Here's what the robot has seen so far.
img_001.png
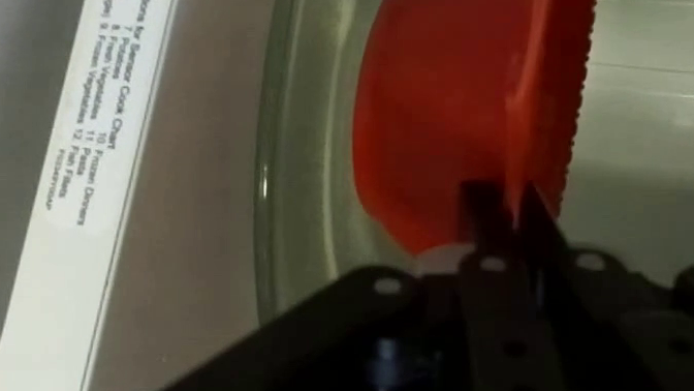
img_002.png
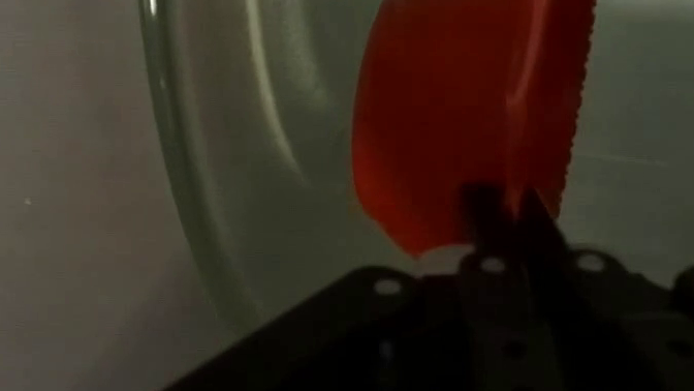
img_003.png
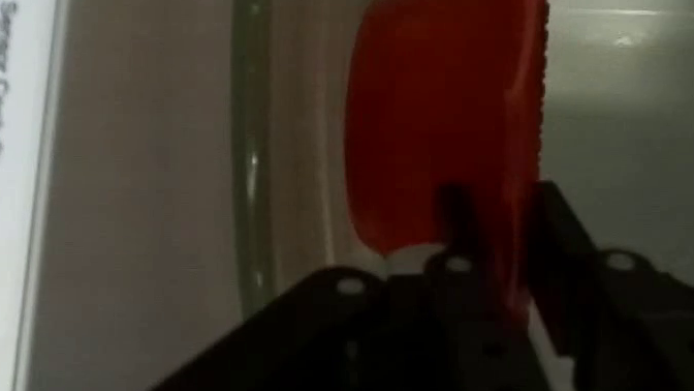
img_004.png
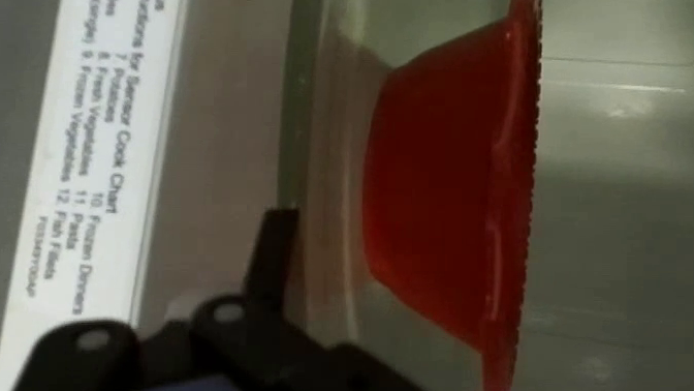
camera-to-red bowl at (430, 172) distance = 227 mm.
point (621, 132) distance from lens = 553 mm.
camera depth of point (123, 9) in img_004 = 168 mm.
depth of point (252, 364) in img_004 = 103 mm.
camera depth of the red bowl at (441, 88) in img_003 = 174 mm.
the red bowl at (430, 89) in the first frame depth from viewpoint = 174 mm.
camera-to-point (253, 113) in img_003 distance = 150 mm.
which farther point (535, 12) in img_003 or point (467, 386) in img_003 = Point (535, 12) in img_003.
